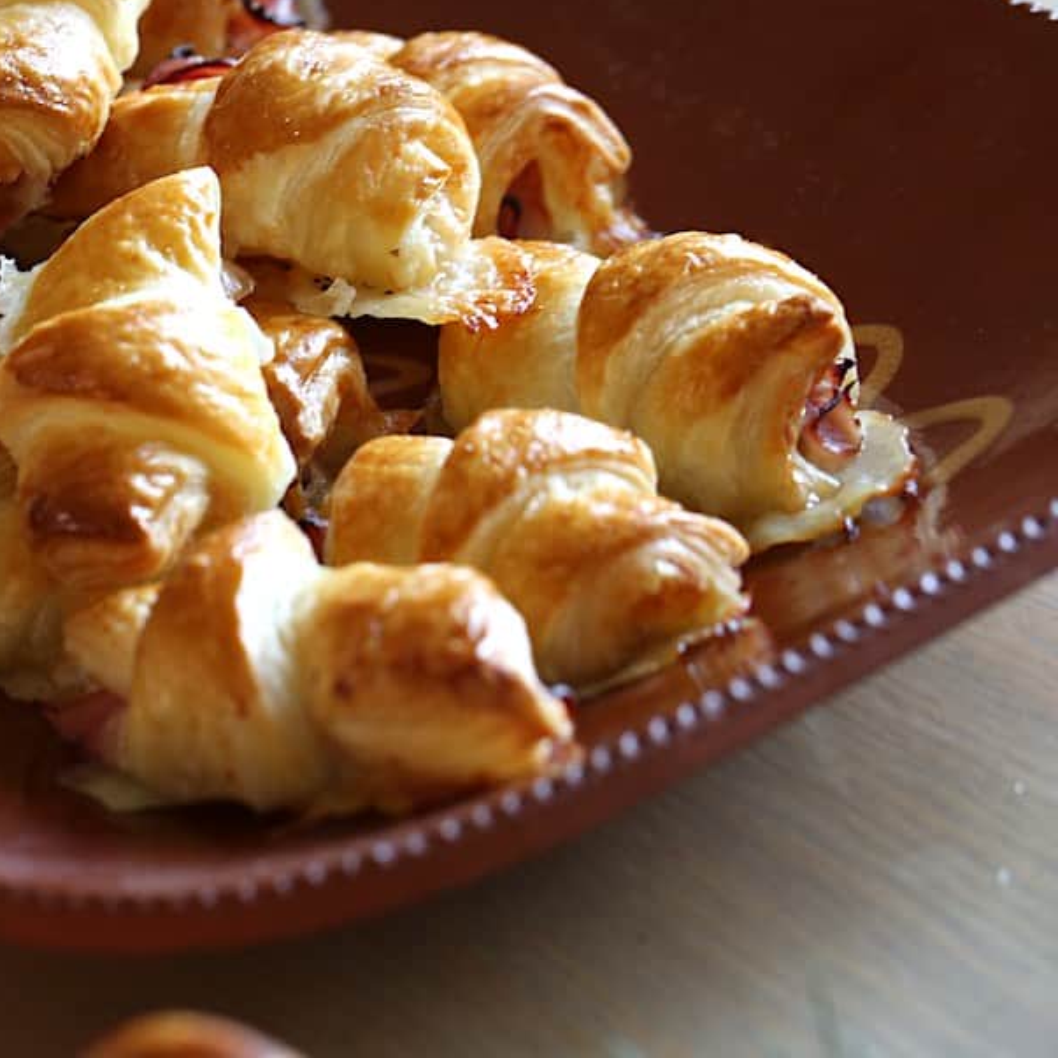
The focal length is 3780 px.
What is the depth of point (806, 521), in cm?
63.8
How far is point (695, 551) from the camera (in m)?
0.60
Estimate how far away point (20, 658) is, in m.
0.64
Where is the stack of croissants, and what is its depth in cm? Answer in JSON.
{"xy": [153, 325], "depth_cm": 62.2}
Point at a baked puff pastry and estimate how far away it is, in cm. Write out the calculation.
Pixel: (309, 681)
Edges: (69, 657), (565, 711)
Span in pixels = sqrt((565 - 69)^2 + (711 - 657)^2) = 499 px
Physical span ≈ 7.7 cm
Distance = focal length * physical span / span in pixels = 3780 * 7.7 / 499 = 58.3 cm
